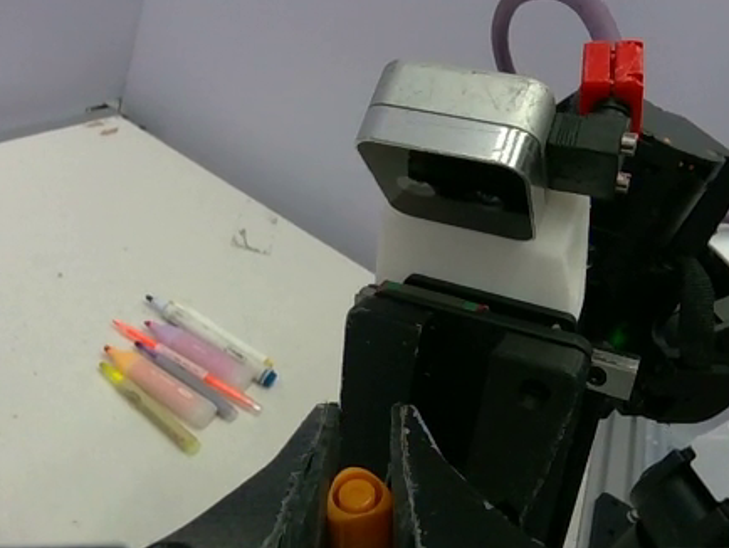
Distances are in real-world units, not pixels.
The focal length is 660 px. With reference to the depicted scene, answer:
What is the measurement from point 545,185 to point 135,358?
451mm

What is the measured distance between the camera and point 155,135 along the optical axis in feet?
3.03

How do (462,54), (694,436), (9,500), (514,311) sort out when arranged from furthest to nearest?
(694,436)
(462,54)
(9,500)
(514,311)

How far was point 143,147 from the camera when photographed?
0.82 meters

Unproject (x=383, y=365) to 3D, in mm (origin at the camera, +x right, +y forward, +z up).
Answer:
(5, 167, -23)

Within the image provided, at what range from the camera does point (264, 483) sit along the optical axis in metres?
0.10

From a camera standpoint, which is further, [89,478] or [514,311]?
[89,478]

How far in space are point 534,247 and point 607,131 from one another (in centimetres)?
3.5

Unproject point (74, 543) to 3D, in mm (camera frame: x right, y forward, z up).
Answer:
(-178, 407, -167)

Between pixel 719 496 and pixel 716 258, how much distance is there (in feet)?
0.78

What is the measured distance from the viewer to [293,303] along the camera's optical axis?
69.0 centimetres

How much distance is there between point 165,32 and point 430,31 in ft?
1.16

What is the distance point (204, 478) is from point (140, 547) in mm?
69

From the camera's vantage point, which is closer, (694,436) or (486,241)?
(486,241)

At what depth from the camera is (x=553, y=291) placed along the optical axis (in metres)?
0.17

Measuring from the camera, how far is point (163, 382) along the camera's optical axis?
1.709 feet

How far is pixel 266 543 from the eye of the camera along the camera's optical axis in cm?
7.3

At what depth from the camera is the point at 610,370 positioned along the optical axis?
0.17 meters

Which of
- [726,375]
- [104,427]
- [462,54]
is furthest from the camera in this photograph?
[462,54]

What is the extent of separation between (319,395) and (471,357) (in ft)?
1.44

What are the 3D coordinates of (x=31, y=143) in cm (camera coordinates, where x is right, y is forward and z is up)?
(-35.8, 73.4, 13.9)

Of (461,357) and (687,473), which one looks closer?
(461,357)

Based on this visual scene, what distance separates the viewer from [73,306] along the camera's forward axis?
0.57 m
